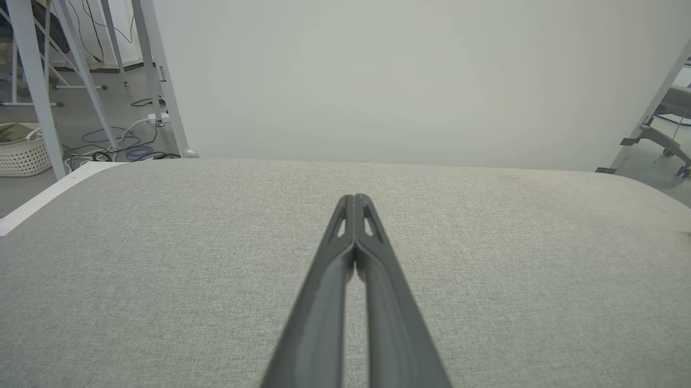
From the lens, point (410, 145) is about 0.691 m away.
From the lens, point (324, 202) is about 0.347 m away.
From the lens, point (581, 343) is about 0.213 m away.
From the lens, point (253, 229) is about 0.298 m away.
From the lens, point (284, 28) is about 0.547 m away.
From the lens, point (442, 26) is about 0.537 m away.
